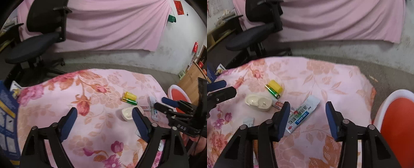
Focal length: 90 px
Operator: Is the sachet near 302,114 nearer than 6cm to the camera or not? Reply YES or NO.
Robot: NO
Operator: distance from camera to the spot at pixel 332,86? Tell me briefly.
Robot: Approximately 16.9cm.
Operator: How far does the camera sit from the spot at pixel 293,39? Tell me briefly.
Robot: 86.6cm or so.
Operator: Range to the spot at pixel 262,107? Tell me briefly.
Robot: That's 13.5cm.
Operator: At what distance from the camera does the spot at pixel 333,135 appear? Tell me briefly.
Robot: The camera is 7.3cm from the spot at pixel 333,135.
